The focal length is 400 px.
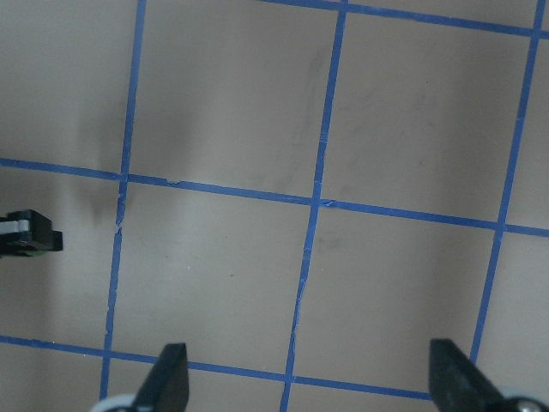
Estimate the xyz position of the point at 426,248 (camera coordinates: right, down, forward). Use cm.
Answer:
(19.3, 5.2, 51.0)

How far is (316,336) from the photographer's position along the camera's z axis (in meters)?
0.52

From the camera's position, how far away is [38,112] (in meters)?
0.49

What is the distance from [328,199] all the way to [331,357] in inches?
8.26

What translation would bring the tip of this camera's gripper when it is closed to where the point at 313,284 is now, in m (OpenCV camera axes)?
(0.037, 0.042, 0.356)

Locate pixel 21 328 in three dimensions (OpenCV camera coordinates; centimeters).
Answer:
(-33.8, 16.0, 52.6)

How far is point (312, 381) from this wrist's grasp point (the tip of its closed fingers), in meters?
0.41

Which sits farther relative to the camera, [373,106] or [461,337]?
[461,337]

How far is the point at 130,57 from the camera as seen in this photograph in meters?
0.49

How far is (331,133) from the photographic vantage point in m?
0.49

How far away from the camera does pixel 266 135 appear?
0.50 metres

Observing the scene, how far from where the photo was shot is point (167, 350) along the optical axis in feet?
0.46

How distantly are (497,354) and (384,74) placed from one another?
1.291 ft

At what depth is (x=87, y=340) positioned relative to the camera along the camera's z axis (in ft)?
1.73

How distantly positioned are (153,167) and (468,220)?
0.40 m

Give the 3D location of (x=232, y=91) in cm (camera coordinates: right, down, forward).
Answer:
(-5.3, -14.3, 49.0)

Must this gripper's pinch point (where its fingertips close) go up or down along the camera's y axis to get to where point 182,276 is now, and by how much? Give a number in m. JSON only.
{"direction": "down", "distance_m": 0.032}

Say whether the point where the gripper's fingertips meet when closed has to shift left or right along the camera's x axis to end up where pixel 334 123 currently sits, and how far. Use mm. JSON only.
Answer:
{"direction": "right", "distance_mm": 61}

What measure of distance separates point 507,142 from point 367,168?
6.91 inches

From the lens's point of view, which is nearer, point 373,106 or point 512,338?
point 373,106

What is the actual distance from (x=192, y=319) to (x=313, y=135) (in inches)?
11.22

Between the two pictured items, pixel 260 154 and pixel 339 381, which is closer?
pixel 260 154

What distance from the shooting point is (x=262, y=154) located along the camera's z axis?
49.8cm

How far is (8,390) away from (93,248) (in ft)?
0.77

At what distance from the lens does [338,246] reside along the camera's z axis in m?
0.51
